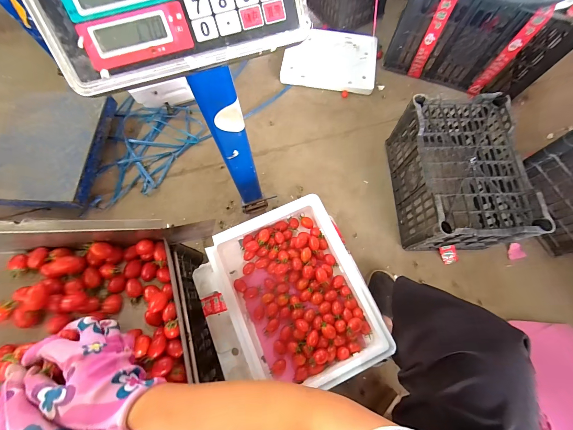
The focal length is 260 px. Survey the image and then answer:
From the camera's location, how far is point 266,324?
20.77 inches

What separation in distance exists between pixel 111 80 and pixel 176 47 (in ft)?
0.23

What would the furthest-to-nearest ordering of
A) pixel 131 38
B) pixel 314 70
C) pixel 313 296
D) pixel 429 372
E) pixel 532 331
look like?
pixel 314 70 → pixel 532 331 → pixel 313 296 → pixel 429 372 → pixel 131 38

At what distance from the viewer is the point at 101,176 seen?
0.86 meters

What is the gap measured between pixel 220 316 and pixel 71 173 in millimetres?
647

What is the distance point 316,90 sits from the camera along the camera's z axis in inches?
38.04

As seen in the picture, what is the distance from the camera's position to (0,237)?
35.8 cm

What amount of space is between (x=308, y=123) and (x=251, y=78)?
0.882 feet

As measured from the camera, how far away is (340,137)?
919 millimetres

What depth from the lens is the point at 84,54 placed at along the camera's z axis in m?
0.24

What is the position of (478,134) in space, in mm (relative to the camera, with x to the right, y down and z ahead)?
(517, -218, 698)

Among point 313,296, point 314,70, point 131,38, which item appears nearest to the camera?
point 131,38

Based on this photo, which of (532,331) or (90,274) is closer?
(90,274)

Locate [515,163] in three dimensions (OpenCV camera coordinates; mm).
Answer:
(586, -131, 663)

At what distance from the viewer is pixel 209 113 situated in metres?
0.39

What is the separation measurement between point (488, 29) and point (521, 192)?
1.625 feet

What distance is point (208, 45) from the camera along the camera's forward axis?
25.4 cm

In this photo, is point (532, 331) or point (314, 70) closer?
point (532, 331)

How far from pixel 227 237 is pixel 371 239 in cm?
47.2

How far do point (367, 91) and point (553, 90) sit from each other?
0.64m

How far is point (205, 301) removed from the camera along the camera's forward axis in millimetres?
560

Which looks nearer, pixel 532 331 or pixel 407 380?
pixel 407 380

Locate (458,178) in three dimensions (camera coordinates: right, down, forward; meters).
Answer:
(0.434, -0.092, 0.652)
